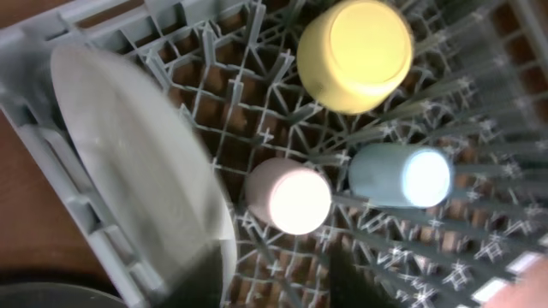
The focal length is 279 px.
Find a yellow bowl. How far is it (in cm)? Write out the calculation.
Location: (355, 55)
Endpoints: (318, 16), (392, 91)
Size in the image = sqrt((392 - 318)**2 + (91 - 16)**2) = 105 px
True size ~ 10.7 cm
Depth = focal length * true size / size in the image = 279 * 10.7 / 105 = 28.4 cm
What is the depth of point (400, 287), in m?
0.30
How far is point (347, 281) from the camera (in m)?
0.07
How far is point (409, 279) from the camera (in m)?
0.35
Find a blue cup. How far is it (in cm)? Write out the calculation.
Location: (401, 175)
Endpoints: (400, 207), (403, 145)
Size in the image = sqrt((403 - 400)**2 + (207 - 145)**2) = 62 px
True size ~ 6.2 cm
Depth = focal length * true size / size in the image = 279 * 6.2 / 62 = 27.9 cm
